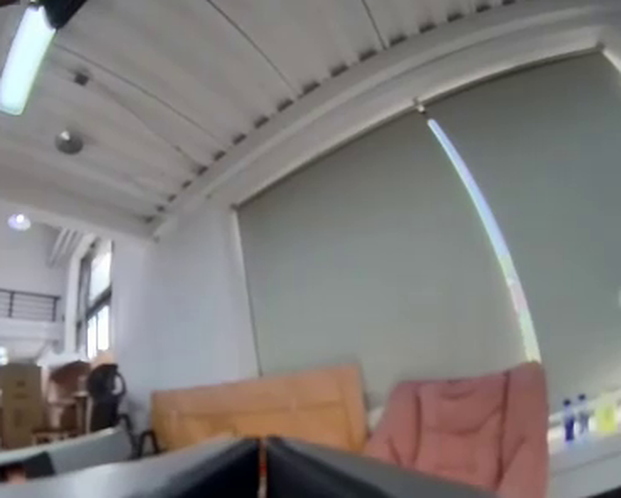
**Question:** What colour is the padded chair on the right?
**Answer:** The padded chair is a dusty pinkish red.

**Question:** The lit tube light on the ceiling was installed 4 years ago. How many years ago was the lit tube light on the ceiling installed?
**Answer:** The tube light was installed 4 years ago.

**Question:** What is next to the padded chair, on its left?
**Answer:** A tan, leather-like sofa or seat back is to the left of the padded chair.

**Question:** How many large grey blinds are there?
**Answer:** There are two large grey blinds.

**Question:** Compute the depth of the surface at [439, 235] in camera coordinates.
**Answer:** 1.51 m

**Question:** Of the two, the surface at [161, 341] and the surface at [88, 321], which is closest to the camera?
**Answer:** The surface at [161, 341]

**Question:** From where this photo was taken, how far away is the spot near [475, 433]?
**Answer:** 0.73 m

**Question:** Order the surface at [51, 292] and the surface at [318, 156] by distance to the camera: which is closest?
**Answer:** The surface at [318, 156]

